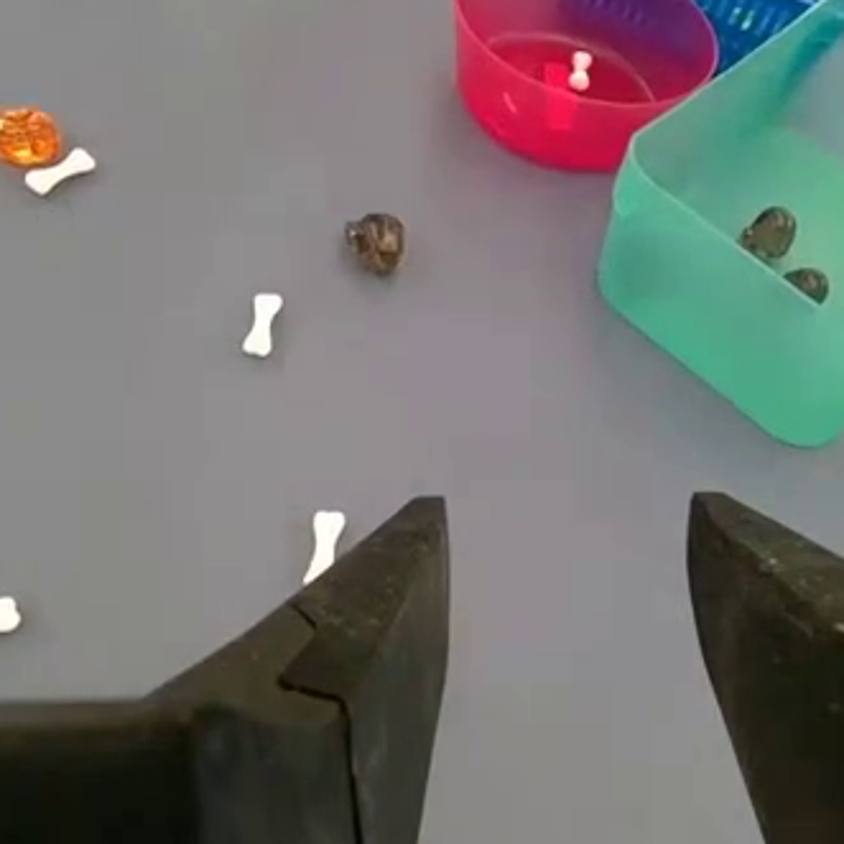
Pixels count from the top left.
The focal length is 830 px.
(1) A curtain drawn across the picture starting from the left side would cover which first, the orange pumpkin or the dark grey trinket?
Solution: the orange pumpkin
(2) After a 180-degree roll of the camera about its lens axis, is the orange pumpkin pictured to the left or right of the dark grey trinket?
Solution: right
